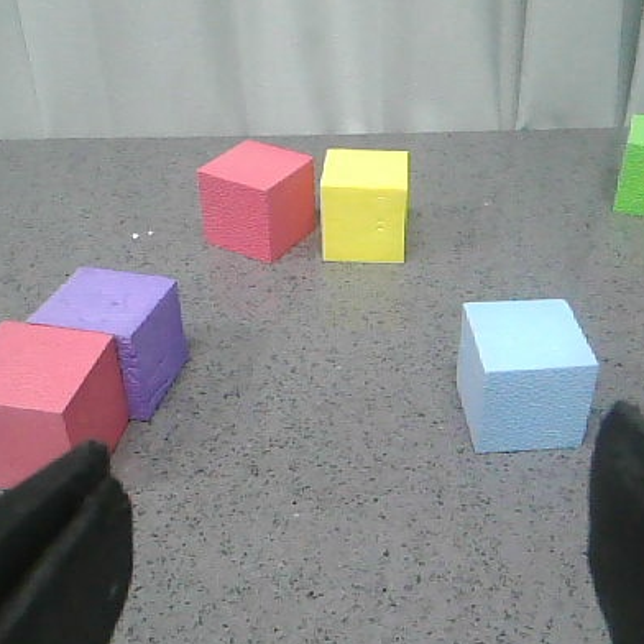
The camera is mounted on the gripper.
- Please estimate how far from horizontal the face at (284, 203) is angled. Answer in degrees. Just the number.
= 89
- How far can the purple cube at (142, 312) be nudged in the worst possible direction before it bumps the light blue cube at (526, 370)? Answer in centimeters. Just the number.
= 16
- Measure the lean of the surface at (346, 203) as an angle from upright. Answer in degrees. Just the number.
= 3
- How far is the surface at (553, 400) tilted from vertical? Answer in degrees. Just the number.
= 1
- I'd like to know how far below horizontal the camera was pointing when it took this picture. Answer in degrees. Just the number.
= 36
